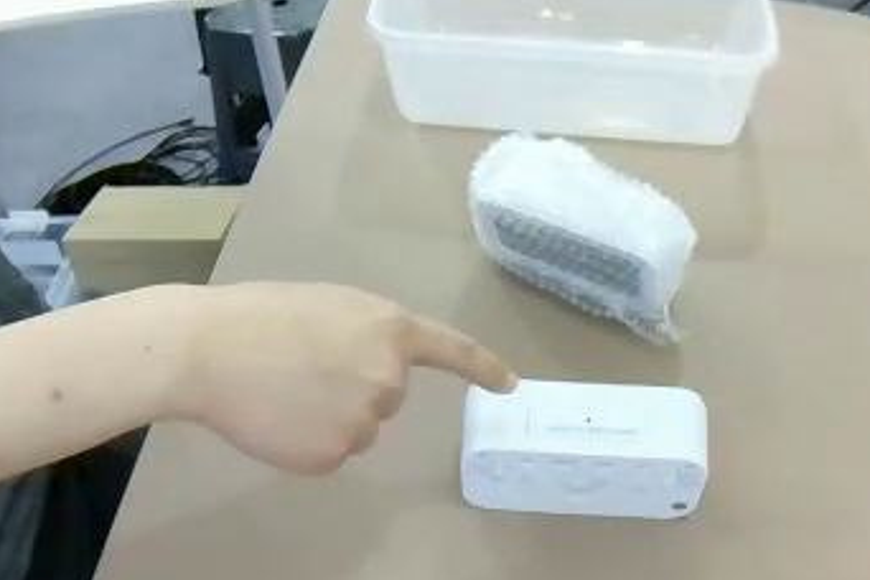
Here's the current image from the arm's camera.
what is distance of the smooth white rectangular bare clock to the camera 18.9 inches
Check the length of the smooth white rectangular bare clock. 5.2 inches
